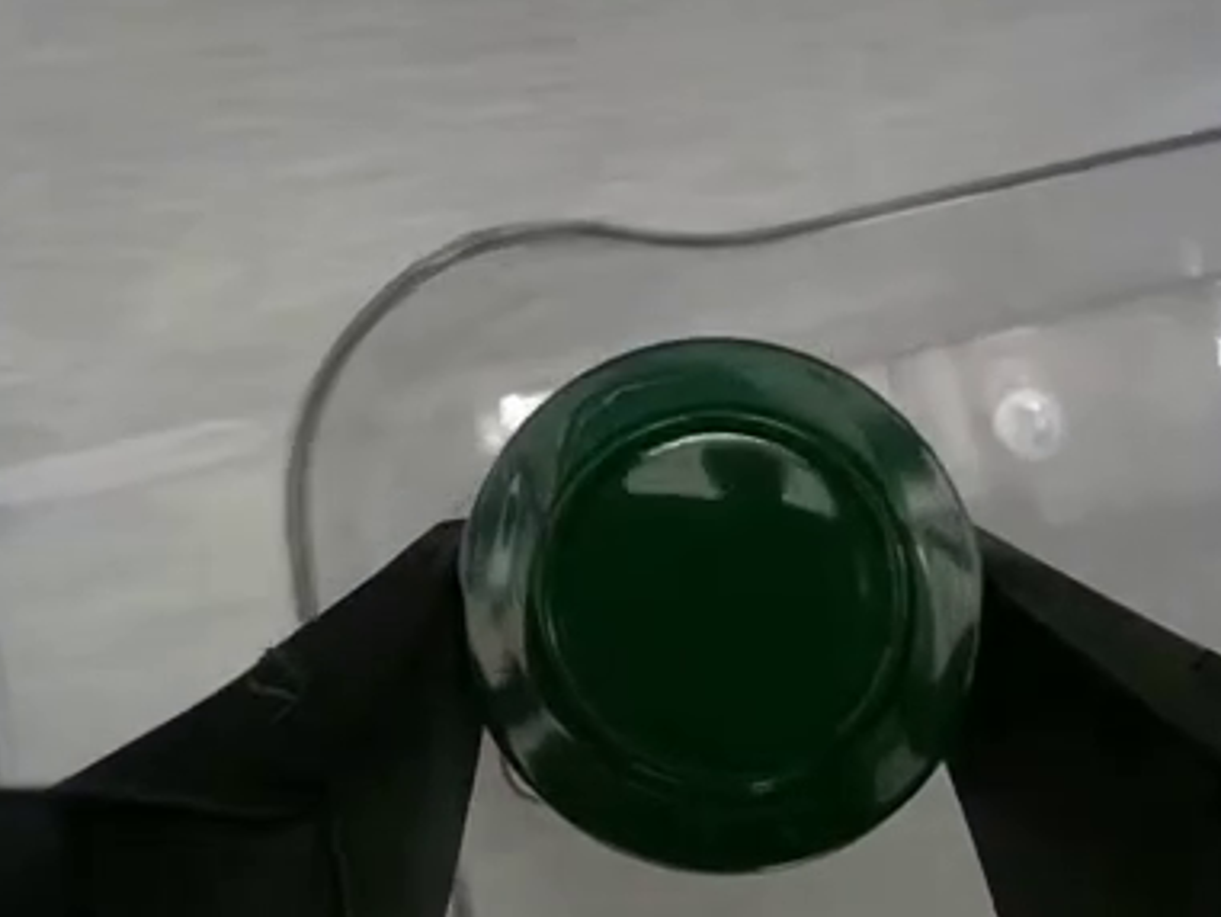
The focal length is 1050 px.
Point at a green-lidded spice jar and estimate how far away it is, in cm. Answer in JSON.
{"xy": [722, 597], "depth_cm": 8.2}
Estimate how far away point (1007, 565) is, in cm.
9.3
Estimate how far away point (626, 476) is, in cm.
8.6
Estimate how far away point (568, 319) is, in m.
0.227
